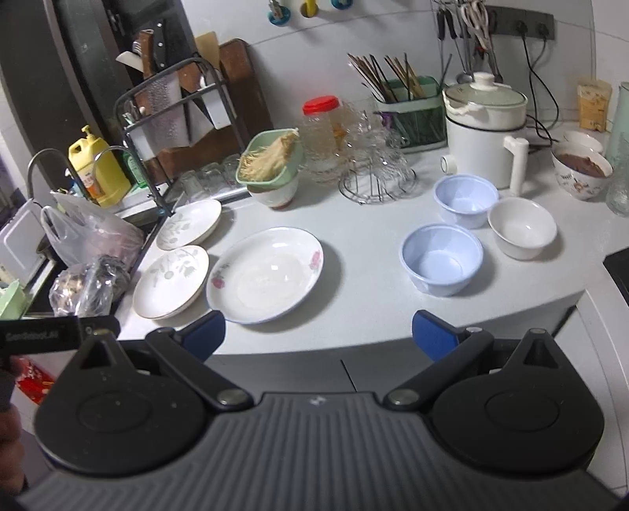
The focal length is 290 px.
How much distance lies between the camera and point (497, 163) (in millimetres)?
464

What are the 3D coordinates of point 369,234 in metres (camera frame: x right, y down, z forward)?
(0.091, -0.010, 0.507)

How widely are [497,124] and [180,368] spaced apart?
54.8 centimetres

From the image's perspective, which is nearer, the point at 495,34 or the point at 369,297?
the point at 369,297

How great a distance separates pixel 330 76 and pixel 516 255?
1.977 feet

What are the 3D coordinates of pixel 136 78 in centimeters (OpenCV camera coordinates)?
(-63.9, -56.9, 75.6)

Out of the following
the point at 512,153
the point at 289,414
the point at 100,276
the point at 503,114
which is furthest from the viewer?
the point at 100,276

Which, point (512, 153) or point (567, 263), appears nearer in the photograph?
point (567, 263)

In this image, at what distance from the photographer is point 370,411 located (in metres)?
0.050

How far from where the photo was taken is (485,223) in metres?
0.449

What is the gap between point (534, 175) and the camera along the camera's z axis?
1.659ft

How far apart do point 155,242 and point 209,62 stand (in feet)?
1.576

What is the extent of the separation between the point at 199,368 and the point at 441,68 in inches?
32.56

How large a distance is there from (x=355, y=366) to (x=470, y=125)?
1.476ft

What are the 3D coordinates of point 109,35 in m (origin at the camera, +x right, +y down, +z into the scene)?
(-0.717, -0.704, 0.609)

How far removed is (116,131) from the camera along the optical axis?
2.884 feet

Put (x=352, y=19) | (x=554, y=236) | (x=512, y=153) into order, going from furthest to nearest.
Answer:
(x=352, y=19) → (x=512, y=153) → (x=554, y=236)

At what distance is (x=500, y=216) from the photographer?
1.362ft

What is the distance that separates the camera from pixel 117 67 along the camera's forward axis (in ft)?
2.302

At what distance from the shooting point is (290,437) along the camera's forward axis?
0.142 ft

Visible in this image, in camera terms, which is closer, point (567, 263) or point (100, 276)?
point (567, 263)

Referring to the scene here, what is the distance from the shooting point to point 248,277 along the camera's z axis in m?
0.495

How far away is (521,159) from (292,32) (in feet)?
1.957
